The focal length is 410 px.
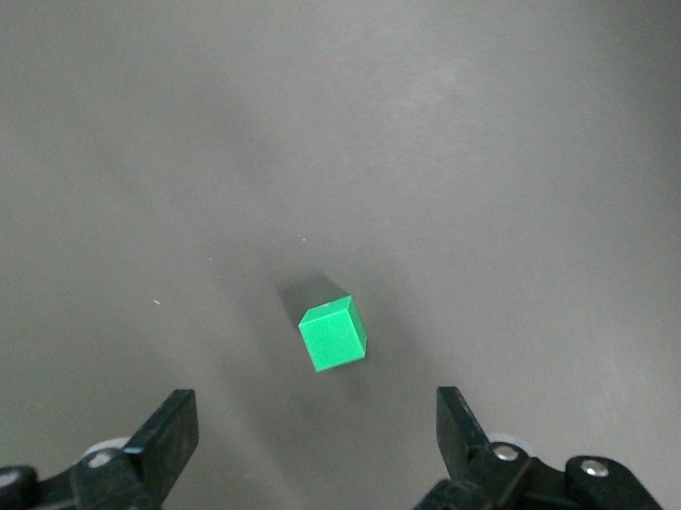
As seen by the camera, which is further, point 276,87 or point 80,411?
point 80,411

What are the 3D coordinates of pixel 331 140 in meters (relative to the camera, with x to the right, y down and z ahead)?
(-0.008, -0.081, 0.282)

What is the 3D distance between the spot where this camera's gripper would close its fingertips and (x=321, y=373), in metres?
0.146

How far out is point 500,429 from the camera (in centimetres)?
30.3

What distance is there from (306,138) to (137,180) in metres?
0.127

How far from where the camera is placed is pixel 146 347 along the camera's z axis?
316 mm

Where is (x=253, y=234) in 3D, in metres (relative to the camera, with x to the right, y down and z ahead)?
(-0.065, -0.018, 0.296)

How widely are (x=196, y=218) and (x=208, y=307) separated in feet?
0.219

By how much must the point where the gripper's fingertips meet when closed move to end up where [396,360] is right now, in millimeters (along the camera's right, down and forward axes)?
(49, 12, 138)

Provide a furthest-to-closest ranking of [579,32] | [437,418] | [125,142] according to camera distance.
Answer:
1. [125,142]
2. [579,32]
3. [437,418]

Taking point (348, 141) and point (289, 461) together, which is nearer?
point (348, 141)

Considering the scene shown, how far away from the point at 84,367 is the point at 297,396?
0.562 ft

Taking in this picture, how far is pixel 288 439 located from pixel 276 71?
0.270 meters

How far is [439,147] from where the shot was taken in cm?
27.6

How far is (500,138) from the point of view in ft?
0.891

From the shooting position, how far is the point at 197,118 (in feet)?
0.941

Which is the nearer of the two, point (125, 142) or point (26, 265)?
point (125, 142)

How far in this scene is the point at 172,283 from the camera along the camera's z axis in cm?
30.7

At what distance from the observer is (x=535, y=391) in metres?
0.296

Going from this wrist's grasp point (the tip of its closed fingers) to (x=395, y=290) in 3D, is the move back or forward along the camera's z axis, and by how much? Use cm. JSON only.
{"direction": "forward", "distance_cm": 13.0}

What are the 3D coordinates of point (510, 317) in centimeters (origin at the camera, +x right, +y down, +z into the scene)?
(11.7, 4.1, 28.9)

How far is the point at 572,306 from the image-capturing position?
0.284 metres

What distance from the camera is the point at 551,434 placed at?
30.0cm

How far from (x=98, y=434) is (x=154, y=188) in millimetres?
206

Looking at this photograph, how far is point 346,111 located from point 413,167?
0.194 feet

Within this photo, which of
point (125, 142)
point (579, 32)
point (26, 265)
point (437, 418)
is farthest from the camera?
point (26, 265)

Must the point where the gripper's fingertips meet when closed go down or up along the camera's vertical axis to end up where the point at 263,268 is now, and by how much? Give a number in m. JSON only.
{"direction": "up", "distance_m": 0.056}
